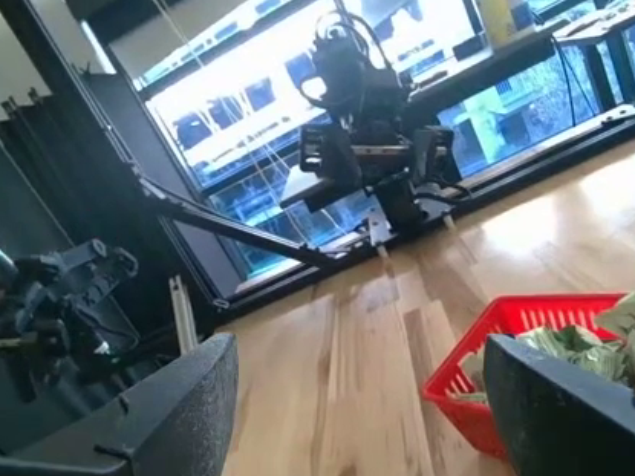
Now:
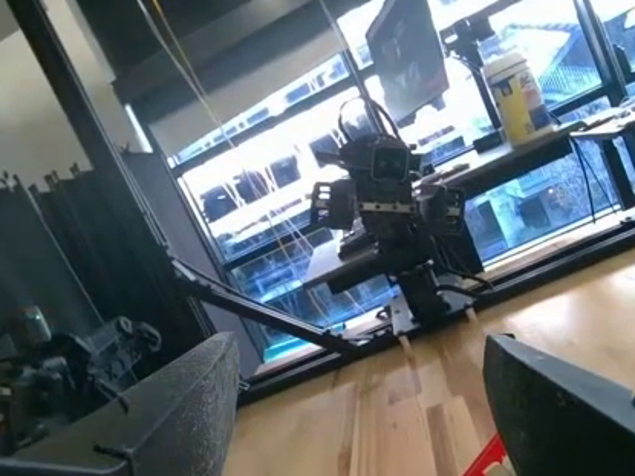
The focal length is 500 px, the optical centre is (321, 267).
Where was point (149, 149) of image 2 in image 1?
[111, 70]
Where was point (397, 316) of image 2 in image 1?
[375, 227]
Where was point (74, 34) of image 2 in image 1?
out of view
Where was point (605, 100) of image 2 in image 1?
[590, 3]
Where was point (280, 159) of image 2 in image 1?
[254, 82]
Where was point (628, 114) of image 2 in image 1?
[613, 15]
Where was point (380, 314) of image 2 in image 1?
[358, 227]
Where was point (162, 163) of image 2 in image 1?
[128, 85]
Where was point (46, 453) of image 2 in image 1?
on the gripper
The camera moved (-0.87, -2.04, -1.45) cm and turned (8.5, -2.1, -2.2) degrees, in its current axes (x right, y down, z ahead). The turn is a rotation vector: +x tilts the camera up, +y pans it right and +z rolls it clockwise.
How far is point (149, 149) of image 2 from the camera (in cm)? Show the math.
In image 1: (111, 70)
Lens distortion: small
Without the rotation = (111, 70) rotated by (-8.5, 2.1, 2.2) degrees = (147, 147)
Shift in x = 147 - 149 = -2 px, too small to triangulate
Depth: about 339.6 cm
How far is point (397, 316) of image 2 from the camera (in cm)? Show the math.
In image 1: (375, 227)
Lens distortion: small
Without the rotation = (375, 227) rotated by (-8.5, 2.1, 2.2) degrees = (394, 304)
Shift in y = 304 - 316 = -12 px
Pixels from centre = 304 - 267 = 37 px
Depth = (focal length * move down - pixels from centre * move ahead) / shift = (500 * (-2.04) - 37 * (-1.45)) / (-12) = (-1020 - (-53.65)) / (-12) = -966.35 / (-12) = 80.5 cm
